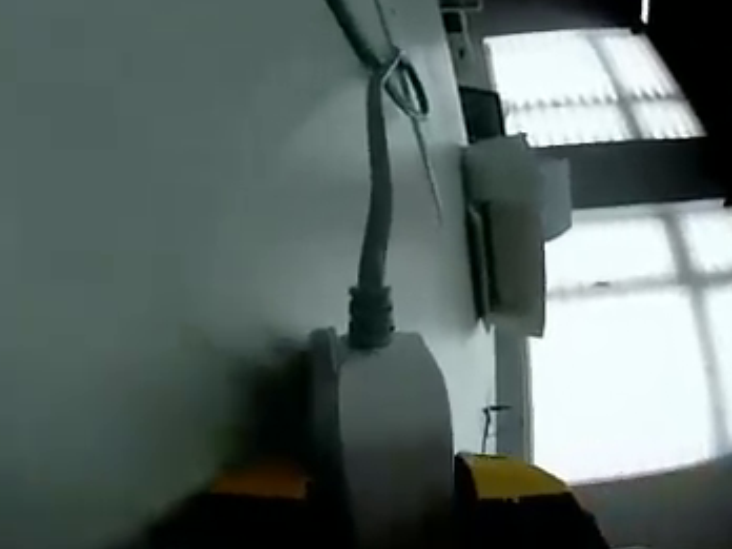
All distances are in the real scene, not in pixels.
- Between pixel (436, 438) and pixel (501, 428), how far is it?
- Approximately 2.53m
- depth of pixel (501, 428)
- Approximately 2.35m
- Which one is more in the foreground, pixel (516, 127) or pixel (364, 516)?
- Pixel (364, 516)
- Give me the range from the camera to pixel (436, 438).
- Approximately 0.10m
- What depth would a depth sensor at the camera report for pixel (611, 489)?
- Approximately 1.98m
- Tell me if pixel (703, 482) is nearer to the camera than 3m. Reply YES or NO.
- YES
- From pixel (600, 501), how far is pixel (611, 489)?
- Approximately 0.09m
